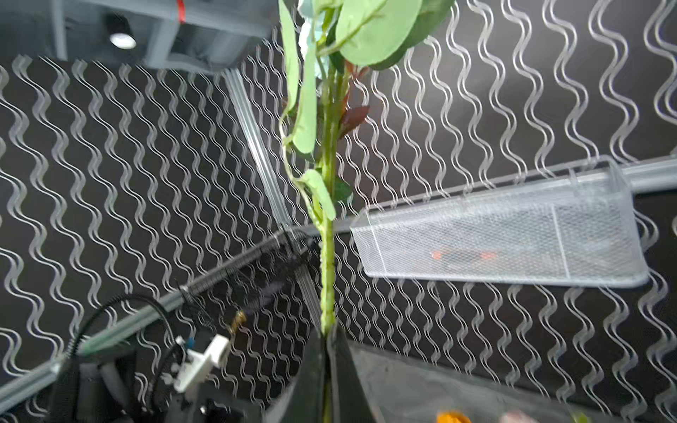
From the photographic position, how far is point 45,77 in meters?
0.48

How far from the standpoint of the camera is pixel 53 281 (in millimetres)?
457

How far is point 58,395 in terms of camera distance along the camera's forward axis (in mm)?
246

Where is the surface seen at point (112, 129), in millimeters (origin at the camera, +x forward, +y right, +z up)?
(551, -497, 165)

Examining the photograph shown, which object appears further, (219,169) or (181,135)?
(219,169)

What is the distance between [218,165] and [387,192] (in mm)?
507

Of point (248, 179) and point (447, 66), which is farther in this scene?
point (248, 179)

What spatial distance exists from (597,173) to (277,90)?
713 mm

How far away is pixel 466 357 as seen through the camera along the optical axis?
1.893 ft

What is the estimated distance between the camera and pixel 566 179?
35.1cm

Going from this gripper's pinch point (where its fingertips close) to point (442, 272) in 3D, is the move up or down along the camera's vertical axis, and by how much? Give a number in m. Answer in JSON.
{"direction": "down", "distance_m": 0.059}

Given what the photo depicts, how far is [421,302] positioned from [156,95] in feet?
2.83

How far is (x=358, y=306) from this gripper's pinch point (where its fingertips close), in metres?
0.74

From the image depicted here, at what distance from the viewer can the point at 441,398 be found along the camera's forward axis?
529 millimetres

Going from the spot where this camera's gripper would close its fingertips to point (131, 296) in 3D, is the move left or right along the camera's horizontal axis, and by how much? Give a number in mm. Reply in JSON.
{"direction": "left", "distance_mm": 343}

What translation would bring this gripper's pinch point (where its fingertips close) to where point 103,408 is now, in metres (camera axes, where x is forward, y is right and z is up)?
(0.164, -0.243, -0.157)

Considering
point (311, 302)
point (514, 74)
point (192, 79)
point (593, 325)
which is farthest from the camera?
point (311, 302)

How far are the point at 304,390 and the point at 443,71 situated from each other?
1.725ft

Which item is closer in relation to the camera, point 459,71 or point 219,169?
point 459,71

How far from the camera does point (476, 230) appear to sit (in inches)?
14.18

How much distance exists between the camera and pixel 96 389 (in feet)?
0.85

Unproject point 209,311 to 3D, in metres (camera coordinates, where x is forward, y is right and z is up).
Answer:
(0.650, -0.320, -0.271)

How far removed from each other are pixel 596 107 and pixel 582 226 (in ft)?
0.60

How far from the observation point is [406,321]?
666mm

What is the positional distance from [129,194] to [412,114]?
2.187 feet

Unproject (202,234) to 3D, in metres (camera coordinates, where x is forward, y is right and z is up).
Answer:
(0.666, -0.347, -0.076)

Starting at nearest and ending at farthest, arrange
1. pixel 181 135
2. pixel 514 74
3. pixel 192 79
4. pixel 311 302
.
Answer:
pixel 514 74, pixel 181 135, pixel 192 79, pixel 311 302
